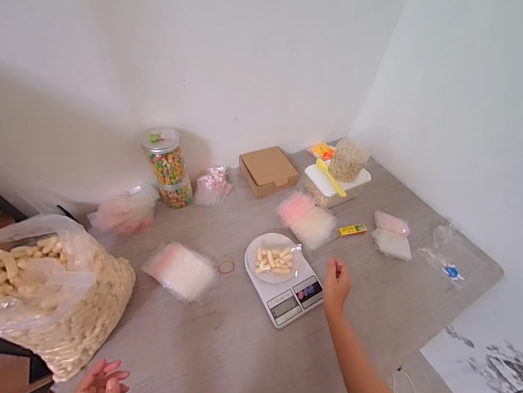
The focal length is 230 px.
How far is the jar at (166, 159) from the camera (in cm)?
59.5
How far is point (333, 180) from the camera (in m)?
0.69
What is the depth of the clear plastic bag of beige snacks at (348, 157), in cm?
68.1
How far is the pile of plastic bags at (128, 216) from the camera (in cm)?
65.1
